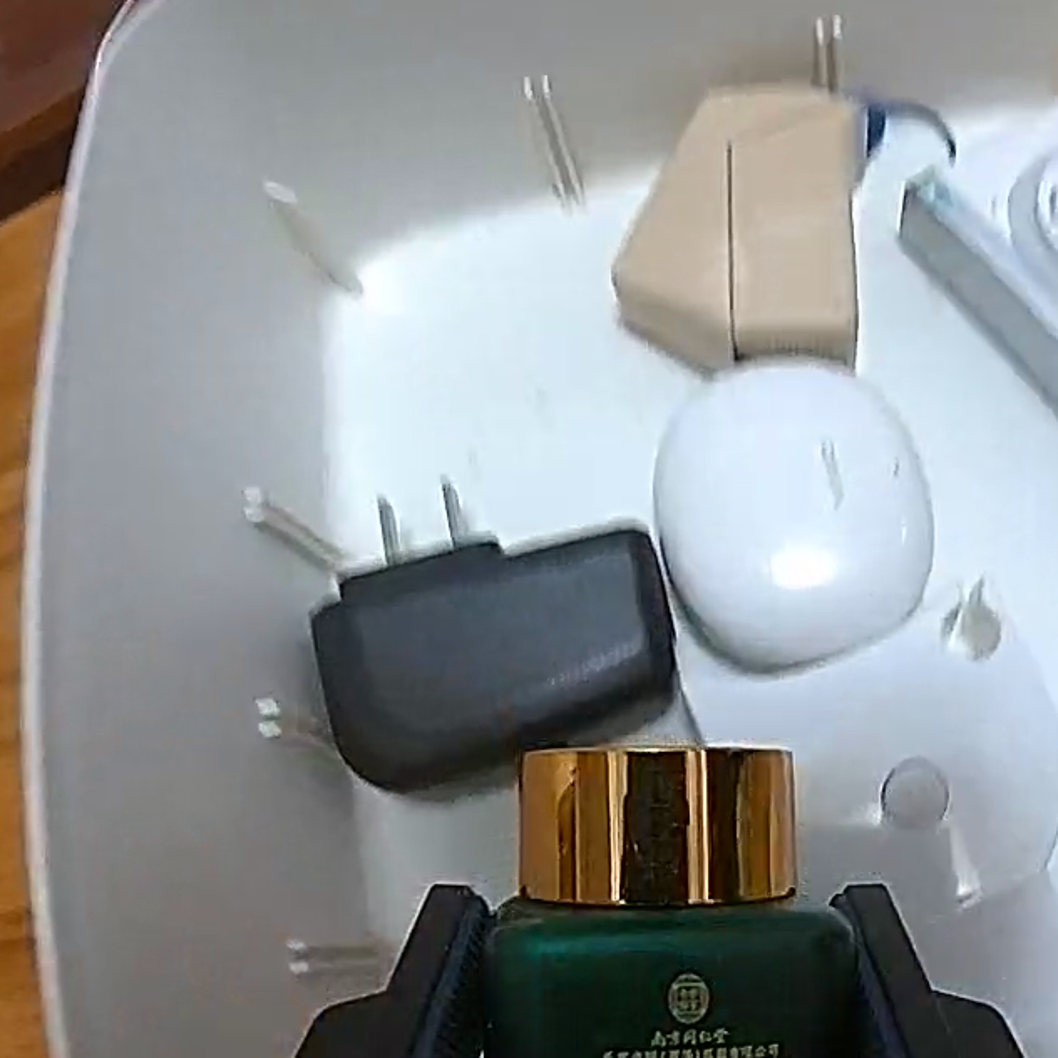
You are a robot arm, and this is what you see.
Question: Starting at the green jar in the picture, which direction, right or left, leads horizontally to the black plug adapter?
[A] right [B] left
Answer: [B]

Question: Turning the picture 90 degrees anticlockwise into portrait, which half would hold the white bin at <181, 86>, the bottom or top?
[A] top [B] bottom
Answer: [B]

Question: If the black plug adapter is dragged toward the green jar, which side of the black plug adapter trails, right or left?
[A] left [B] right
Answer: [A]

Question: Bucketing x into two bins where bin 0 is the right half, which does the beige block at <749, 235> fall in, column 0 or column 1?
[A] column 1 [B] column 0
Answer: [B]

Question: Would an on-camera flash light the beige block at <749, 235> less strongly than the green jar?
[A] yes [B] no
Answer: [A]

